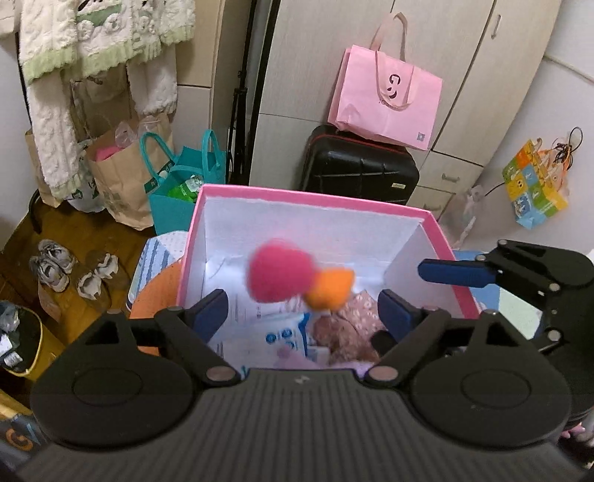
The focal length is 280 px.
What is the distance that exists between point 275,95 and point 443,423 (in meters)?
0.912

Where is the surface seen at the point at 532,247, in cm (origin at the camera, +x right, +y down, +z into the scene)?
(16.2, 1.3, 14.2)

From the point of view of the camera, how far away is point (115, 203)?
2.506ft

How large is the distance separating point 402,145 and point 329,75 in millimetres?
317

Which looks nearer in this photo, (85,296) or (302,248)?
(302,248)

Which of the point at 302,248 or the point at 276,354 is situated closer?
the point at 276,354

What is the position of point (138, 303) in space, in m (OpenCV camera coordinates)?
(-0.153, 0.071, 0.224)

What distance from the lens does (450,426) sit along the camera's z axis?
3.6cm

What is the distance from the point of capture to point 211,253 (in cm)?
24.9

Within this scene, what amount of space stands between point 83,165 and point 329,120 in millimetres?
833

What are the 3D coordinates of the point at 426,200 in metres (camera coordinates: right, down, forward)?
(0.595, -0.133, 1.202)

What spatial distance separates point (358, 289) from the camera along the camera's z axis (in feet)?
0.939

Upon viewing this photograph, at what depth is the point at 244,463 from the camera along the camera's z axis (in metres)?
0.032

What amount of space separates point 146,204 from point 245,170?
15.06 inches

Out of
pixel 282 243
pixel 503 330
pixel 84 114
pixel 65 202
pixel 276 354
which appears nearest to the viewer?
pixel 503 330

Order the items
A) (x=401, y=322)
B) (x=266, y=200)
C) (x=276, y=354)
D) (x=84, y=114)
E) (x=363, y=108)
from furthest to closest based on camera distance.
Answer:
1. (x=84, y=114)
2. (x=363, y=108)
3. (x=266, y=200)
4. (x=276, y=354)
5. (x=401, y=322)

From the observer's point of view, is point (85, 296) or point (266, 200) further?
point (85, 296)

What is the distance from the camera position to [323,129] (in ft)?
2.762

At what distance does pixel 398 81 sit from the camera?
2.295 feet

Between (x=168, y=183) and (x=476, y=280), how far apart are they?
84.6 centimetres

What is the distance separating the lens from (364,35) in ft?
2.196

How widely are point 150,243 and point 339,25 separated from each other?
77.0 centimetres

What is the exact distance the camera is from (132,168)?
0.723m
